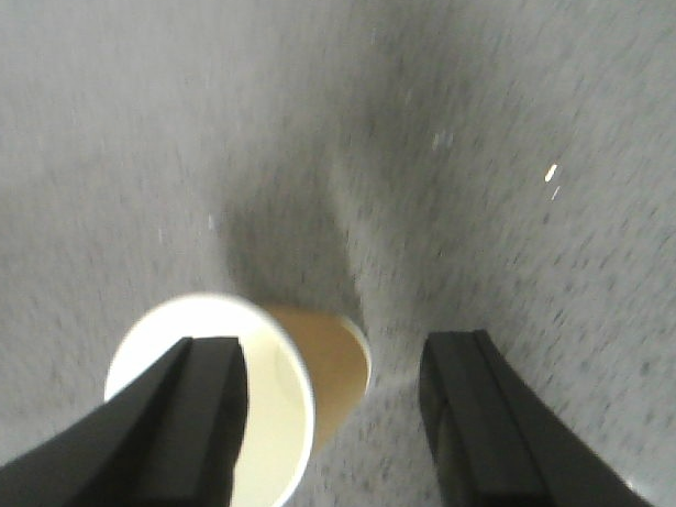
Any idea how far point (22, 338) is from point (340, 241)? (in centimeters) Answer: I'd say 26.0 cm.
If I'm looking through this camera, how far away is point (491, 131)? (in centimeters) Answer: Its depth is about 30.1 cm.
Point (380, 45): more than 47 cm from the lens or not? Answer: No.
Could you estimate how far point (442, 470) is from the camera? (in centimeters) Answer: 9.5 cm.
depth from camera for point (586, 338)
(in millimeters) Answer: 279 mm.
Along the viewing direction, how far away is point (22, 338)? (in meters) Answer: That's 0.407 m.
